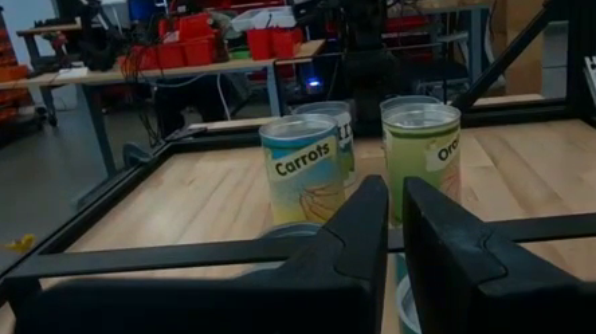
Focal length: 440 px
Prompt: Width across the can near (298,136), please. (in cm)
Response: About 5.9 cm.

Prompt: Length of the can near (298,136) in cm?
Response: About 8.9 cm.

